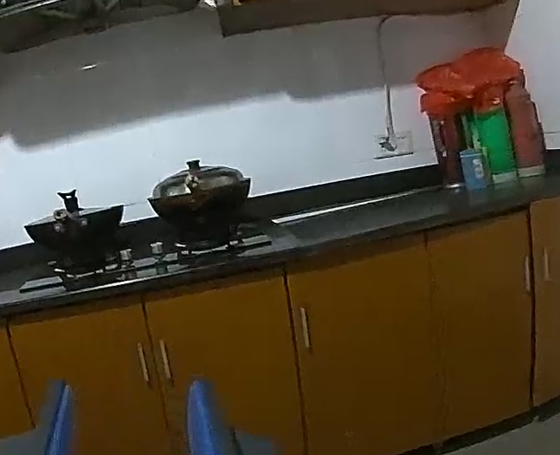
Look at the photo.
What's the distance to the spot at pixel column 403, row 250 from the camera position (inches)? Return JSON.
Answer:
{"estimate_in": 57.4}
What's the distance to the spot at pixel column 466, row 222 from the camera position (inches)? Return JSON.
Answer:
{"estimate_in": 58.7}
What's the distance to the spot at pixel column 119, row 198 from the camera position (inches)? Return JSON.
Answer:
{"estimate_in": 72.6}
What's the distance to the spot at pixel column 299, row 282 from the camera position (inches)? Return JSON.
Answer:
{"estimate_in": 55.4}
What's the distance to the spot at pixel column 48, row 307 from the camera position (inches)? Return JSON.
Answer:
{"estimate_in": 50.6}
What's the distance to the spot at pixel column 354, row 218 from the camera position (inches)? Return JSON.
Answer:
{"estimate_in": 66.1}
